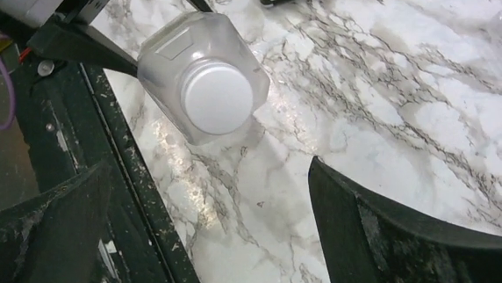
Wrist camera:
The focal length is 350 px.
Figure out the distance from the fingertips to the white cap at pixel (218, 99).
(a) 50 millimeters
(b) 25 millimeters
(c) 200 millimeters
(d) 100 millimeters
(a) 50 millimeters
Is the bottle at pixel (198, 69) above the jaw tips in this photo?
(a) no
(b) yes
(b) yes
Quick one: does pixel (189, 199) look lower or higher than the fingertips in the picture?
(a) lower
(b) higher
(a) lower
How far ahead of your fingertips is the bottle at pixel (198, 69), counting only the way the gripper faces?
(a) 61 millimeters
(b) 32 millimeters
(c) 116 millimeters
(a) 61 millimeters
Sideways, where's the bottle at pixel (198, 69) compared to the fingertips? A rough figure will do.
left by 7 millimeters
